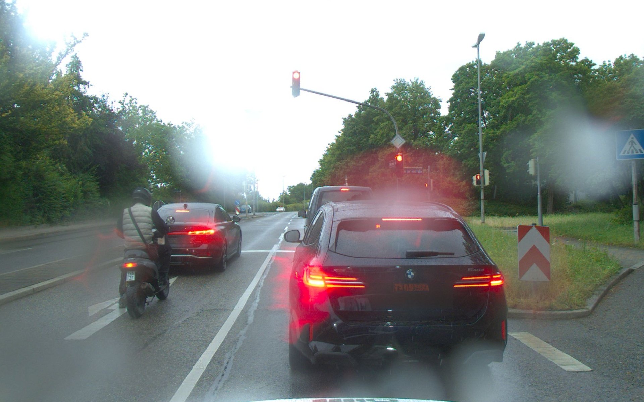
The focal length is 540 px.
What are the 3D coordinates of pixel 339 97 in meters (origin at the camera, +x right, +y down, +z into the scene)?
(0.46, -3.49, 19.83)

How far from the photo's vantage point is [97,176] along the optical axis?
131ft

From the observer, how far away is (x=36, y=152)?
28.4 metres

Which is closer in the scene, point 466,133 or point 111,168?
point 111,168

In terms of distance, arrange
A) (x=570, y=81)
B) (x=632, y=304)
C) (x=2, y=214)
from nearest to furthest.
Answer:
(x=632, y=304) → (x=2, y=214) → (x=570, y=81)

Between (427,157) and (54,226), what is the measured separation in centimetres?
3989

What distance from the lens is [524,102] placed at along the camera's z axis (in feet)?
146

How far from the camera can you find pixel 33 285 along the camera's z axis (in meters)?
9.11

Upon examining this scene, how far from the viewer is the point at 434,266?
13.7ft

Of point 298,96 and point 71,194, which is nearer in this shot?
point 298,96

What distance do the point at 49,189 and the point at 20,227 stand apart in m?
3.25

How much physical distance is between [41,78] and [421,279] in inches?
1104

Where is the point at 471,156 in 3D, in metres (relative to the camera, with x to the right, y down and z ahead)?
(12.92, -3.54, 48.55)

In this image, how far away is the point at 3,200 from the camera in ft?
86.1

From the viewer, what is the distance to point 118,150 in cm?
3982

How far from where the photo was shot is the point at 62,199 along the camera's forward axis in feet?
106

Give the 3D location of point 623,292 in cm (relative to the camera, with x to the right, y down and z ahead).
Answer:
(482, 147, 880)

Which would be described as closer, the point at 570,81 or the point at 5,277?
the point at 5,277

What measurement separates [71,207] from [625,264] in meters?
31.0

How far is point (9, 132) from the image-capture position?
26532 mm

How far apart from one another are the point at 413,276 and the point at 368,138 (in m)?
62.8

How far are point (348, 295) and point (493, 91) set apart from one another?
48329 millimetres

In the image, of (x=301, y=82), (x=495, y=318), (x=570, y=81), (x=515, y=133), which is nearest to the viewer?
(x=495, y=318)
